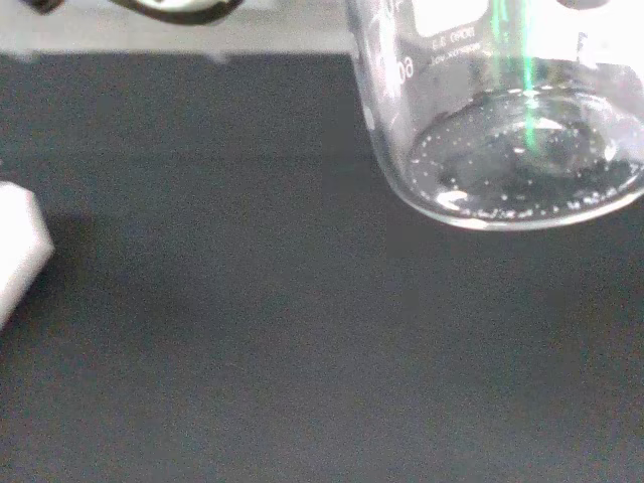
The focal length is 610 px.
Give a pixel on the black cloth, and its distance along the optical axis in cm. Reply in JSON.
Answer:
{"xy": [253, 333], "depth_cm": 39.9}

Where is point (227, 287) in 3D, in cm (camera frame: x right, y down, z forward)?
(-6.9, 3.2, 43.7)

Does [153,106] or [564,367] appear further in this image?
[153,106]

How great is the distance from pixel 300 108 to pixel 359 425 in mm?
447

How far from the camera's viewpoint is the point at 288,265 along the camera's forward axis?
45.9 cm

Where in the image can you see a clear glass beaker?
(502, 121)

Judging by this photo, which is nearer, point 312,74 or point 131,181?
point 131,181

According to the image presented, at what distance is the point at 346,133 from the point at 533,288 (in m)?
0.286

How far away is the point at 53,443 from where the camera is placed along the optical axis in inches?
13.06

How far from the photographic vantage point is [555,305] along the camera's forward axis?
1.390 feet

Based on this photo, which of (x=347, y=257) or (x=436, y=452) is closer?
(x=436, y=452)

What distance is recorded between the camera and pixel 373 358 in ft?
1.251

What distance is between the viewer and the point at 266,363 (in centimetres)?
37.7

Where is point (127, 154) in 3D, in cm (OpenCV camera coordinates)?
(-19.3, -8.6, 60.2)

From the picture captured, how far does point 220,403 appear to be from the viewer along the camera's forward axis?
1.159 ft

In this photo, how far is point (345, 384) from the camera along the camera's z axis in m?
0.364

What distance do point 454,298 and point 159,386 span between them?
204mm

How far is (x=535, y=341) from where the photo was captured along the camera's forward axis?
0.394 m

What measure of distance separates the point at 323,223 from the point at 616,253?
0.227 metres
